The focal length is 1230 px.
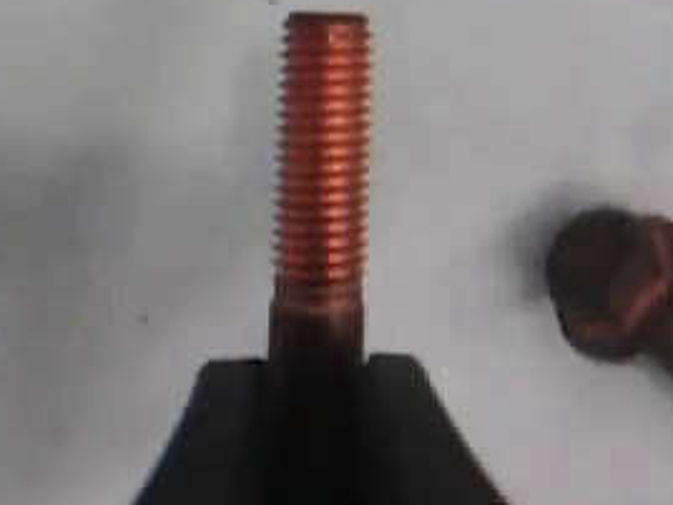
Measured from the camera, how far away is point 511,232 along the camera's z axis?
0.555ft

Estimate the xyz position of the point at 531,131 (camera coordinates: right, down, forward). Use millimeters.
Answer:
(26, -16, 161)

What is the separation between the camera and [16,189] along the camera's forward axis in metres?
0.15

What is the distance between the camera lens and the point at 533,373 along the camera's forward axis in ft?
0.59

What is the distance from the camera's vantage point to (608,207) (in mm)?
169

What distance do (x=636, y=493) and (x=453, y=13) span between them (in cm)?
8.4

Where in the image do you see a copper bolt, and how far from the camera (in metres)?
(320, 154), 0.110 metres

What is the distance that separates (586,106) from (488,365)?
4.1 centimetres

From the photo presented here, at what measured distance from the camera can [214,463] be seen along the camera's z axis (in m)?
0.10

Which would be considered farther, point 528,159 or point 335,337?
point 528,159

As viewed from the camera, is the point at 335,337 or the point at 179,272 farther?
the point at 179,272

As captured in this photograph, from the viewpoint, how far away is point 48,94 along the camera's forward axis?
0.476 ft

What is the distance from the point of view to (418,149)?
16.0 cm

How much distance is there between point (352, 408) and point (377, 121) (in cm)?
5.4

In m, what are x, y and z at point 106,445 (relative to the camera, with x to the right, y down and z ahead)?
(-0.031, 0.025, 0.169)

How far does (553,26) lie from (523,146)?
1.7 cm

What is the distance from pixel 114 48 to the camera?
14.4 cm
